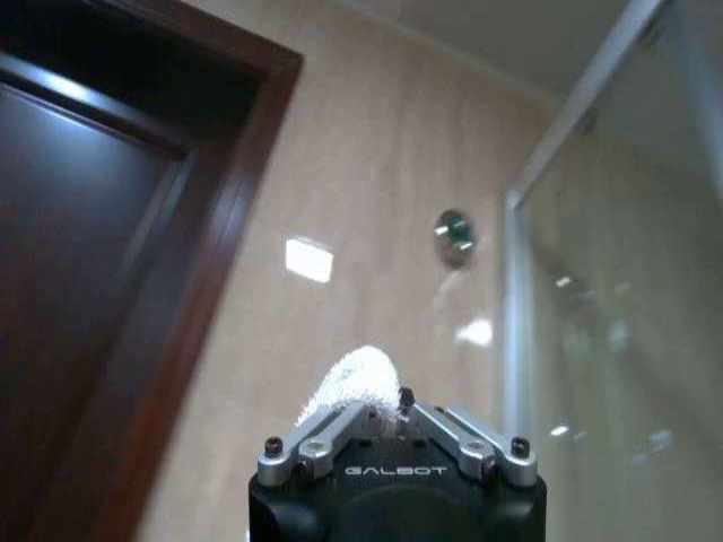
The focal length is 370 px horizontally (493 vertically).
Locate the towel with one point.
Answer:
(353, 383)

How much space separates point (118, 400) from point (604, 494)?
28.94 inches

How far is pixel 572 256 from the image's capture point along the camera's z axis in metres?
0.627

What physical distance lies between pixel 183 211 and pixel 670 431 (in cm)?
83.9

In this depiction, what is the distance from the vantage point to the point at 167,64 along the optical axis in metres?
0.826

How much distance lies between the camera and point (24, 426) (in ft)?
1.843

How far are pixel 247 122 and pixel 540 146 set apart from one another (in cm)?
59.8

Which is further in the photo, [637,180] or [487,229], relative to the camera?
[487,229]

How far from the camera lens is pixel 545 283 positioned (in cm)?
68.8

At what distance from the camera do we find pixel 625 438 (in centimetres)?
46.0

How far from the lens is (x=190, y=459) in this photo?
20.07 inches

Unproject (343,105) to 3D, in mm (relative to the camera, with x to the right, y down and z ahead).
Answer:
(-50, -294, 841)

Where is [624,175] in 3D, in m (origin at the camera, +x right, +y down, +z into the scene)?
(0.375, -0.109, 0.528)

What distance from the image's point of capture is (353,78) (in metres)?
0.881

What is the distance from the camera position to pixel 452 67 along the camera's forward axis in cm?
98.7

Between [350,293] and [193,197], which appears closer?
[350,293]

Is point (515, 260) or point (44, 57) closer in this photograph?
point (515, 260)

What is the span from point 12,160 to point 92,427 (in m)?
0.468
